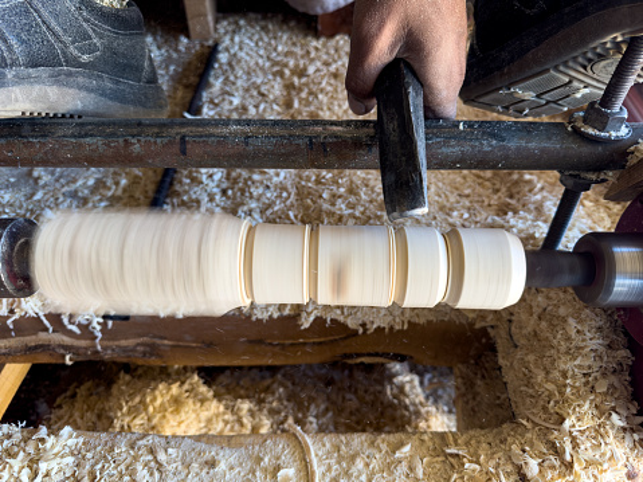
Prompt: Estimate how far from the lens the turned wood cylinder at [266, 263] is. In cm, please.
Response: About 49.2 centimeters

